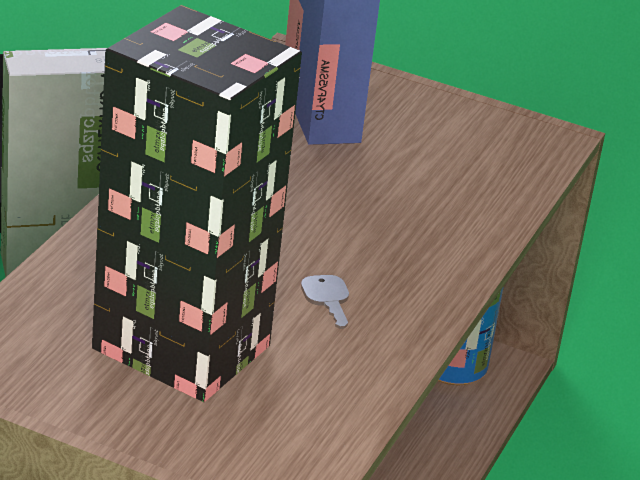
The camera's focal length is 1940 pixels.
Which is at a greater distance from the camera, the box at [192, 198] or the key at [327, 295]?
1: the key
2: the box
1
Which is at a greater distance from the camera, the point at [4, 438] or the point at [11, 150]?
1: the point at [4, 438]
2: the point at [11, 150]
2
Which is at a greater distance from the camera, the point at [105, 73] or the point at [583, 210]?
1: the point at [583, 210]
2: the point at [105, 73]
1
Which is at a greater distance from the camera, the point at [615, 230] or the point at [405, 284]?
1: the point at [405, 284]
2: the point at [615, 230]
2
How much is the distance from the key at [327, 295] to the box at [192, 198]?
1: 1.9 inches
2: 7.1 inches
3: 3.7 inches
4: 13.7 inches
2
